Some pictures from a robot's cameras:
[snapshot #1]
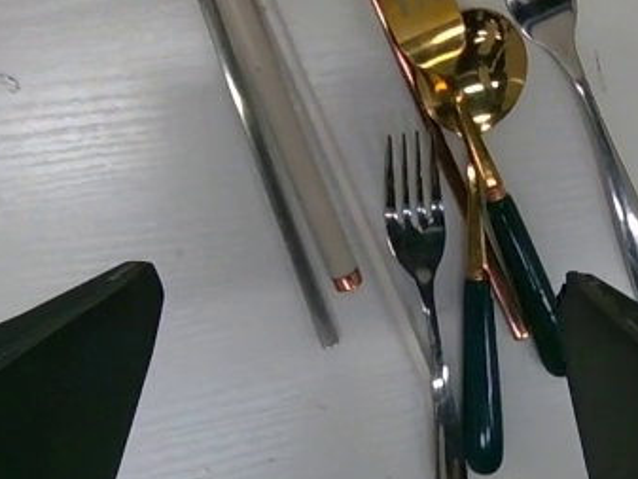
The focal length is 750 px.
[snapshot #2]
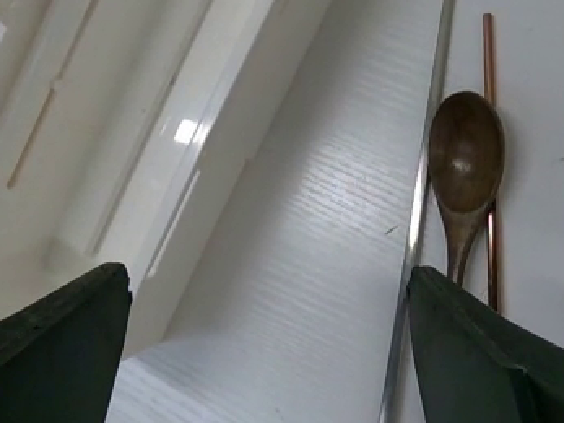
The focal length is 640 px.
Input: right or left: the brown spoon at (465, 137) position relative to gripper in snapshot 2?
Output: Right
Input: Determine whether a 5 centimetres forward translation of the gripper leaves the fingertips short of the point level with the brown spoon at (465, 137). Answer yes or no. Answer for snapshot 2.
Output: Yes
